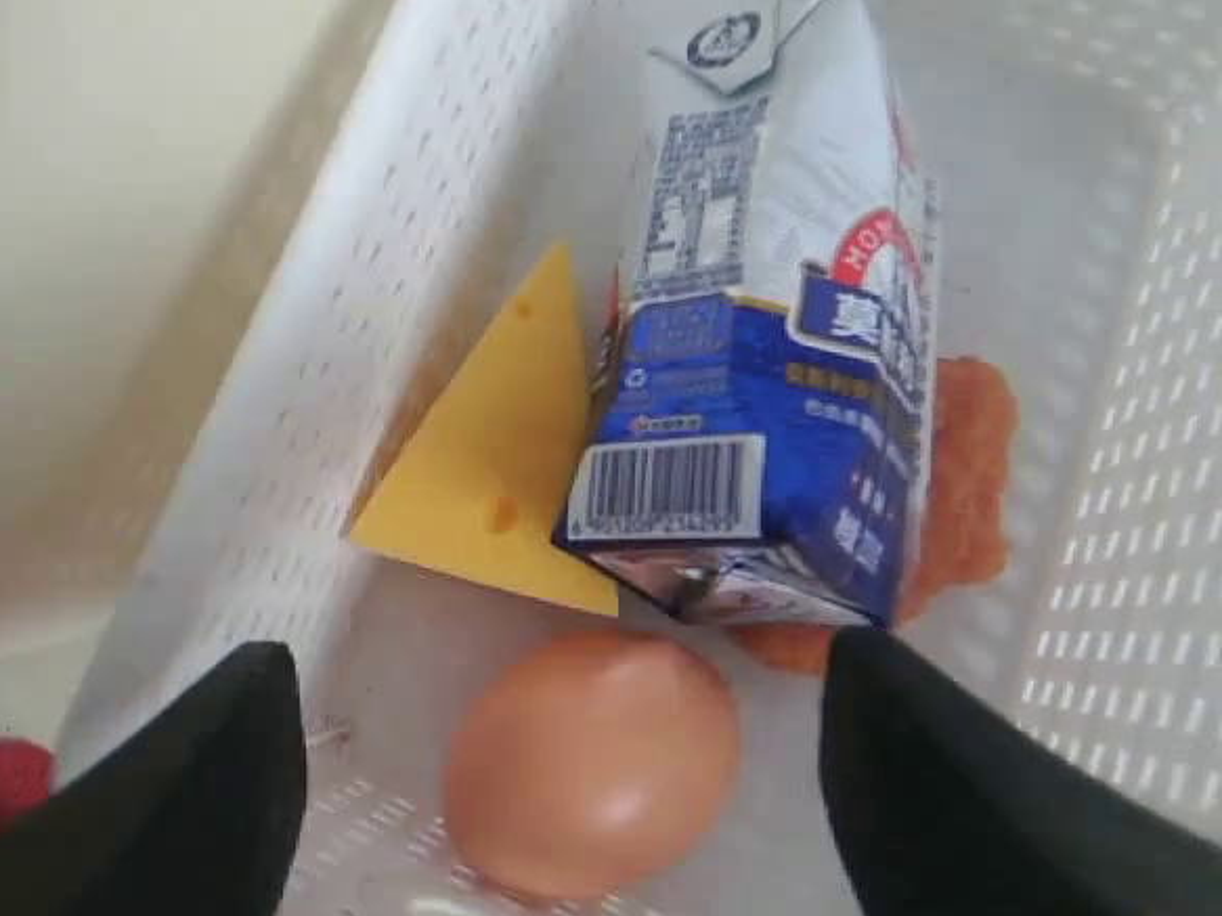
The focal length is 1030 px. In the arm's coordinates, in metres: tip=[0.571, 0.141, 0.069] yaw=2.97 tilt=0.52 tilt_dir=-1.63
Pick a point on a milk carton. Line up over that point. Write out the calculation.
Milk carton: pixel (770, 317)
Where the gripper would land: (572, 675)
Error right in the picture ≈ 0.030 m
Error up in the picture ≈ 0.055 m
Picture right, in the arm's axes = (cos(yaw), sin(yaw)) = (cos(2.97), sin(2.97)) = (-0.985, 0.171)
Picture up, in the arm's axes = (-sin(yaw), cos(yaw)) = (-0.171, -0.985)
Move = error right × picture right + error up × picture up = 0.030 × (-0.985, 0.171) + 0.055 × (-0.171, -0.985) = (-0.039, -0.049) m
Target = tip + move = (0.571, 0.141) + (-0.039, -0.049) = (0.532, 0.092) m
Distance to move = √((-0.039)² + (-0.049)²) = 0.063 m
Lined up already (within 0.02 m)? 0.063 ≥ 0.02, so no
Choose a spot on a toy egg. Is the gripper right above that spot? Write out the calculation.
Toy egg: pixel (594, 770)
Where the gripper would land: (572, 675)
Error right in the picture ≈ 0.004 m
Error up in the picture ≈ -0.015 m
Picture right, in the arm's axes = (cos(yaw), sin(yaw)) = (cos(2.97), sin(2.97)) = (-0.985, 0.171)
Picture up, in the arm's axes = (-sin(yaw), cos(yaw)) = (-0.171, -0.985)
Move = error right × picture right + error up × picture up = 0.004 × (-0.985, 0.171) + (-0.015) × (-0.171, -0.985) = (-0.001, 0.015) m
Target = tip + move = (0.571, 0.141) + (-0.001, 0.015) = (0.570, 0.156) m
Distance to move = √((-0.001)² + 0.015²) = 0.015 m
Lined up (within 0.02 m)? 0.015 < 0.02, so yes
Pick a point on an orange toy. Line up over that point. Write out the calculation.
Orange toy: pixel (961, 487)
Where the gripper would land: (572, 675)
Error right in the picture ≈ 0.071 m
Error up in the picture ≈ 0.034 m
Picture right, in the arm's axes = (cos(yaw), sin(yaw)) = (cos(2.97), sin(2.97)) = (-0.985, 0.171)
Picture up, in the arm's axes = (-sin(yaw), cos(yaw)) = (-0.171, -0.985)
Move = error right × picture right + error up × picture up = 0.071 × (-0.985, 0.171) + 0.034 × (-0.171, -0.985) = (-0.076, -0.021) m
Target = tip + move = (0.571, 0.141) + (-0.076, -0.021) = (0.495, 0.120) m
Distance to move = √((-0.076)² + (-0.021)²) = 0.079 m
Lined up already (within 0.02 m)? 0.079 ≥ 0.02, so no
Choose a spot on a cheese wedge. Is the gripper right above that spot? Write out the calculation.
Cheese wedge: pixel (499, 451)
Where the gripper would land: (572, 675)
Error right in the picture ≈ -0.014 m
Error up in the picture ≈ 0.038 m
Picture right, in the arm's axes = (cos(yaw), sin(yaw)) = (cos(2.97), sin(2.97)) = (-0.985, 0.171)
Picture up, in the arm's axes = (-sin(yaw), cos(yaw)) = (-0.171, -0.985)
Move = error right × picture right + error up × picture up = -0.014 × (-0.985, 0.171) + 0.038 × (-0.171, -0.985) = (0.007, -0.040) m
Target = tip + move = (0.571, 0.141) + (0.007, -0.040) = (0.578, 0.101) m
Distance to move = √(0.007² + (-0.040)²) = 0.041 m
Lined up (within 0.02 m)? 0.041 ≥ 0.02, so no
